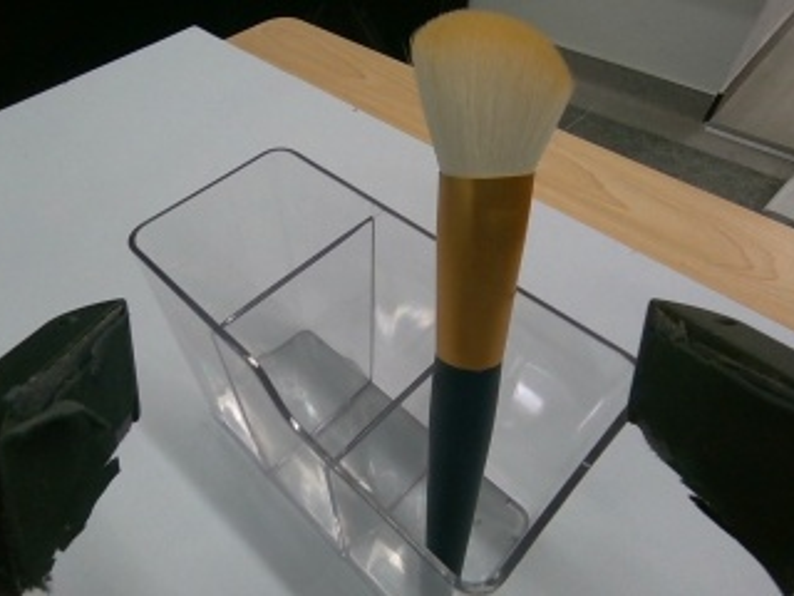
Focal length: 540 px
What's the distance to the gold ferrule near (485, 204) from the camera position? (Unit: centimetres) 11.4
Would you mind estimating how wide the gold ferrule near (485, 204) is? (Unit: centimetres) 1.7
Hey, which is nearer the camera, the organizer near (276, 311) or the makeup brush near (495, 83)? makeup brush
